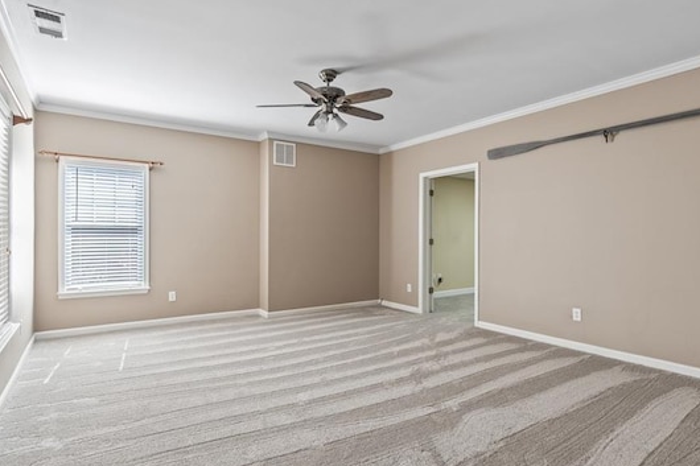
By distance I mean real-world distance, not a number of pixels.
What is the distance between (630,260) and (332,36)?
316cm

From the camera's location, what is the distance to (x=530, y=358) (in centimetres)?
378

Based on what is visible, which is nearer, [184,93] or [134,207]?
[184,93]

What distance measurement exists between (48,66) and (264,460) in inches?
140

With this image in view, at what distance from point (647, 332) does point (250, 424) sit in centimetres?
337

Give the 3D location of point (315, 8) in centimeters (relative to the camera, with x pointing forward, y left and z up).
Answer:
(259, 22, 138)

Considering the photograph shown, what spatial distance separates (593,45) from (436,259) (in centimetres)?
464

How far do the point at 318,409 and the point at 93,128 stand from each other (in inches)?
159

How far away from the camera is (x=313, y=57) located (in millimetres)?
3259

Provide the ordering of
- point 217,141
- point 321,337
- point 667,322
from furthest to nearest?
point 217,141, point 321,337, point 667,322

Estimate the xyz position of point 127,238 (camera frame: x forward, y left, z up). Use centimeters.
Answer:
(477, 263, -7)

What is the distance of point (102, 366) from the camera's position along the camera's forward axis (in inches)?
135

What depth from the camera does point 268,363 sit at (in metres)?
3.58

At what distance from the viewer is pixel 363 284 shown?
644cm

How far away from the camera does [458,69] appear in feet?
11.6

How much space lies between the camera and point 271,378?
10.6 feet

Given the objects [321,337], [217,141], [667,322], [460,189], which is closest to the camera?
[667,322]

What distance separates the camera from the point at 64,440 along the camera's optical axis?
87.0 inches

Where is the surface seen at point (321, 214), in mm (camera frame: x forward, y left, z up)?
(6031, 423, 265)

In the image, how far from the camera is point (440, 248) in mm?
7461

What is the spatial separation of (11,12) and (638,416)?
4716 mm

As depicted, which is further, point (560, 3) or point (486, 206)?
point (486, 206)
